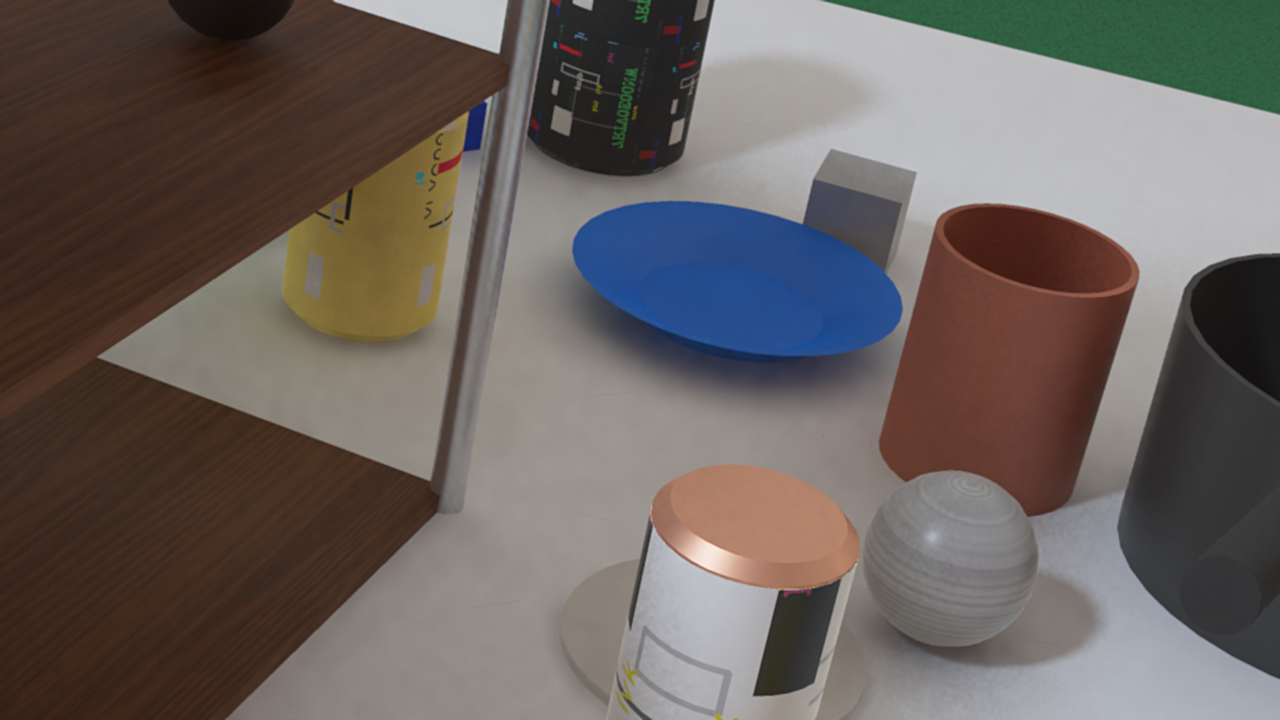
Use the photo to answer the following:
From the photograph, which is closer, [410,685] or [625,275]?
[410,685]

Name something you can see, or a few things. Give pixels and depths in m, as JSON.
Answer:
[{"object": "mug", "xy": [1008, 351], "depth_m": 0.843}, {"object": "block", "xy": [861, 204], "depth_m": 1.025}]

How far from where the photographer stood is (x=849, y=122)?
1210 millimetres

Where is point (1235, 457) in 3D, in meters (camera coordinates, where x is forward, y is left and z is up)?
(0.798, -0.203, -0.033)

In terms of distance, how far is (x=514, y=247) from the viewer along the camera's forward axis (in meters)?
1.005

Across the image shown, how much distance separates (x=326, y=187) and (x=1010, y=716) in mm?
292

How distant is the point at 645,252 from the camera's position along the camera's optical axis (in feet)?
3.295

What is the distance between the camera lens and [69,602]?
711 millimetres

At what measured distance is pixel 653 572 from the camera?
57.5 cm

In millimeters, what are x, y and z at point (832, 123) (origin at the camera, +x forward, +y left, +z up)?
(1205, -99, 122)

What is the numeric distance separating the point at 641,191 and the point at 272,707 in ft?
1.451

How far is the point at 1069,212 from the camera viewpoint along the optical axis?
1155mm

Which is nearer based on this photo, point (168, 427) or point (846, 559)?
point (846, 559)

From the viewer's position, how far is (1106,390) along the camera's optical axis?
0.986m

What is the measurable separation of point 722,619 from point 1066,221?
0.378 metres

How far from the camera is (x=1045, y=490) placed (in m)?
0.875

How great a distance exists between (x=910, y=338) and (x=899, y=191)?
0.167 meters

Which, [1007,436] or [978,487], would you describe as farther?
[1007,436]
